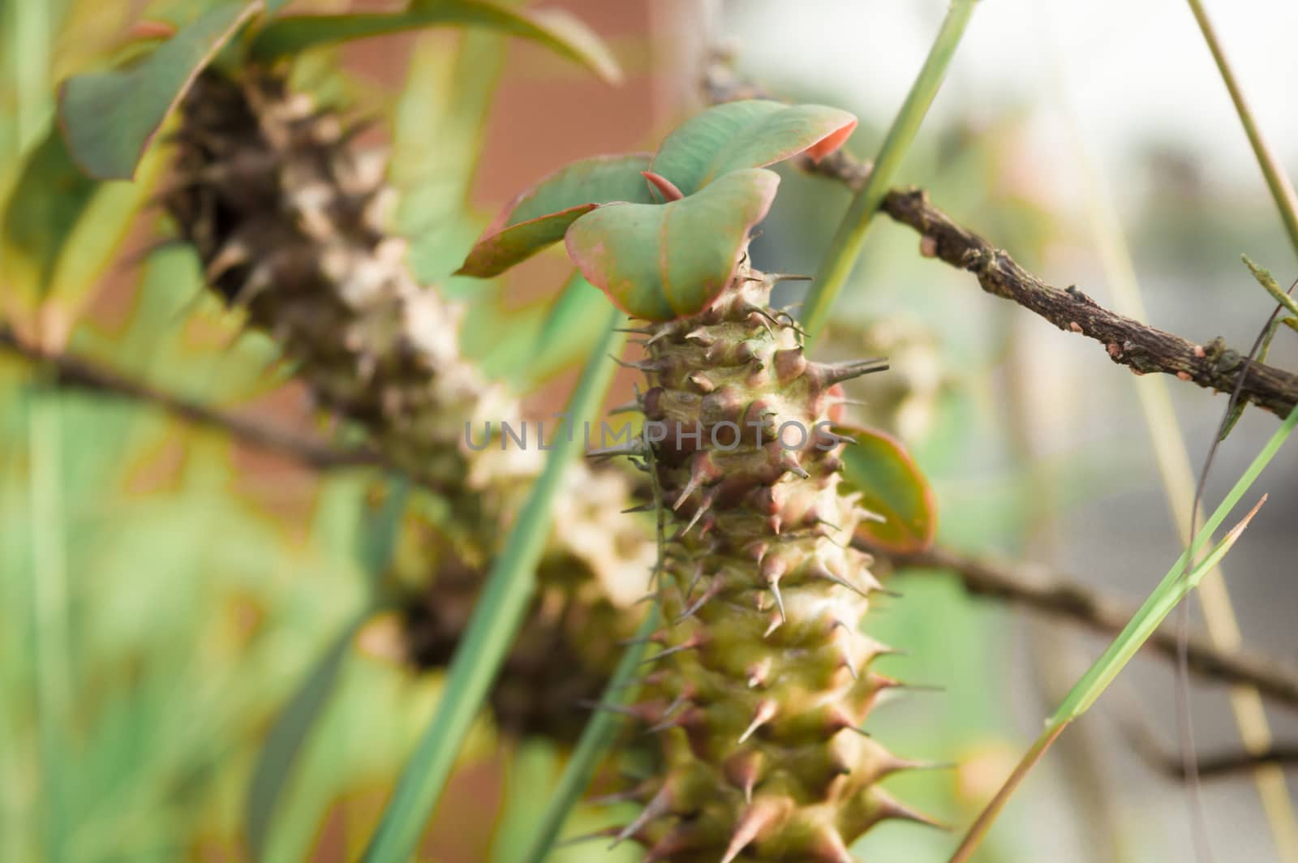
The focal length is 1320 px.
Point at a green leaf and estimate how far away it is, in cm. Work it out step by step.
Location: (746, 140)
Opposite edges: (653, 161), (853, 117)
Size in the image = sqrt((853 - 653)^2 + (161 - 117)^2) = 205 px
Real size: about 3.0 cm
Distance = focal length * real size / size in the image = 1320 * 3.0 / 205 = 19.3 cm
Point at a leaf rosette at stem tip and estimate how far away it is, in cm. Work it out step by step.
Location: (665, 208)
Opposite edges: (462, 274), (856, 122)
Size in the image = sqrt((856 - 462)^2 + (274 - 122)^2) = 422 px
Real size: about 5.7 cm
Distance = focal length * real size / size in the image = 1320 * 5.7 / 422 = 17.8 cm
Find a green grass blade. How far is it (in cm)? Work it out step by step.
Location: (1141, 627)
Opposite edges: (1050, 726), (1263, 497)
Size in the image = sqrt((1263 - 1050)^2 + (726 - 497)^2) = 313 px
Real size: about 4.3 cm
Distance = focal length * real size / size in the image = 1320 * 4.3 / 313 = 18.1 cm
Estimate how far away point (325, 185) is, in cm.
27.8
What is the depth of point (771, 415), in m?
0.20
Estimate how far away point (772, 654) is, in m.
0.21
